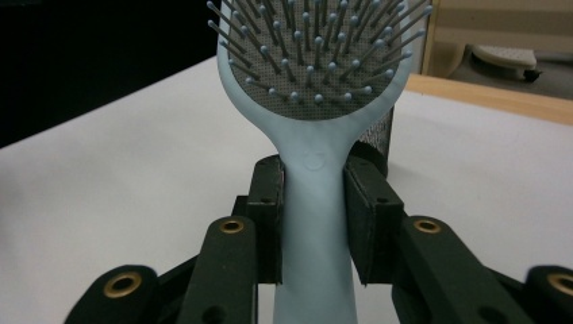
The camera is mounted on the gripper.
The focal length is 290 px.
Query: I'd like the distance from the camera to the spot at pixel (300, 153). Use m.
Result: ~0.086m
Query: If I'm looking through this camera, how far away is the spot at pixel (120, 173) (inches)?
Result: ~12.6in
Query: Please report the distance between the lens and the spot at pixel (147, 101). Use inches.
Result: ~18.2in
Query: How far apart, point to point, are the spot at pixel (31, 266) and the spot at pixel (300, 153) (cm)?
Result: ~27.3cm
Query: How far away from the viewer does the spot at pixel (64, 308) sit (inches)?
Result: ~8.0in
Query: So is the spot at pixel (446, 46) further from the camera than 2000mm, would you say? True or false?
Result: false
